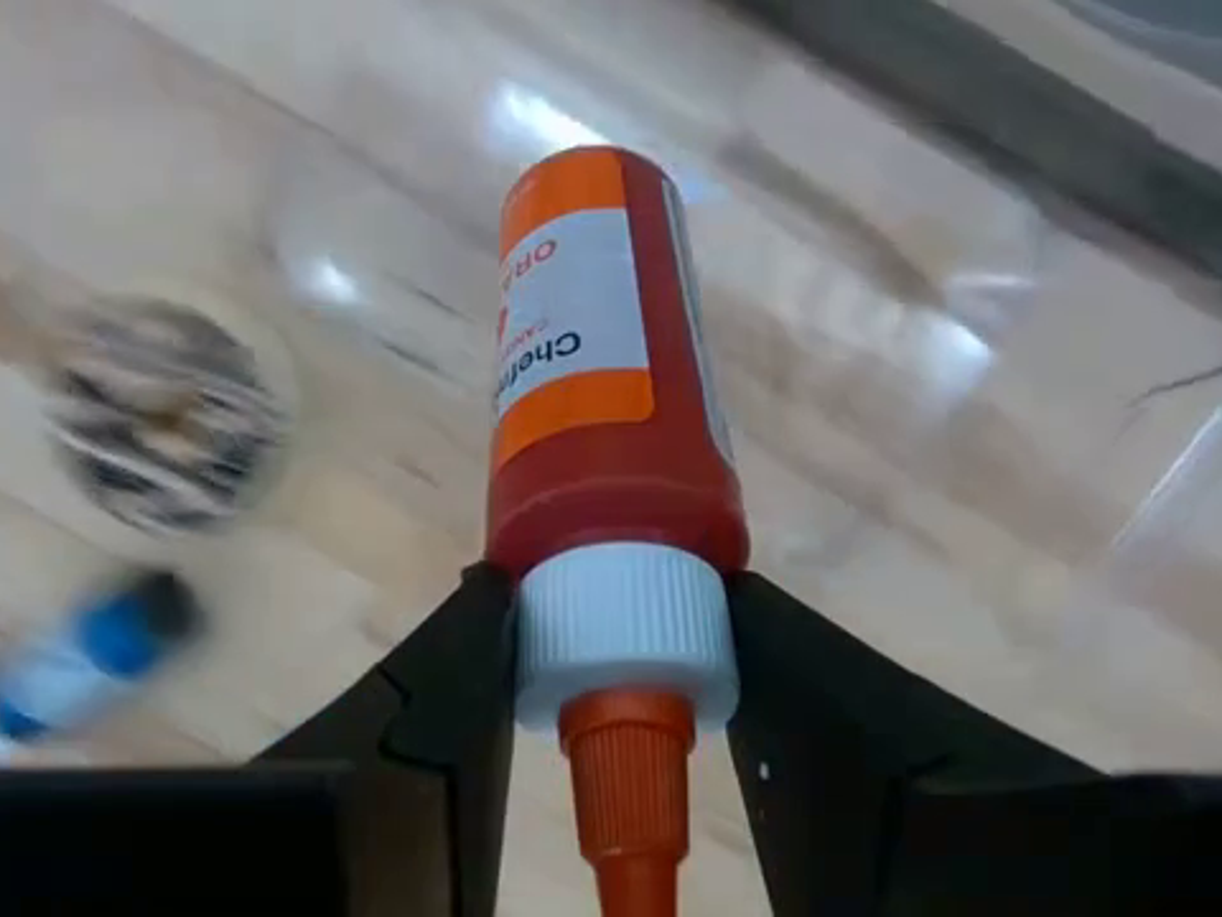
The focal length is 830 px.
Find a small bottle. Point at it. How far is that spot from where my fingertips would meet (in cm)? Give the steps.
Where the fingertips would meet: pixel (621, 603), depth ≈ 10.9 cm
Small bottle: pixel (617, 508), depth ≈ 9.8 cm
Forward = object depth − fingertip depth = 9.8 − 10.9 = -1.1 cm
Right of the fingertips ≈ -0.2 cm
Down from the fingertips ≈ -1.3 cm
Total distance = √(forward² + right² + down²) = √((-1.1)² + (-0.2)² + (-1.3)²) = 1.7 cm
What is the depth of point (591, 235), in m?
0.130
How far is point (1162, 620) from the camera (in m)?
0.274
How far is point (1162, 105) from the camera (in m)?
0.237
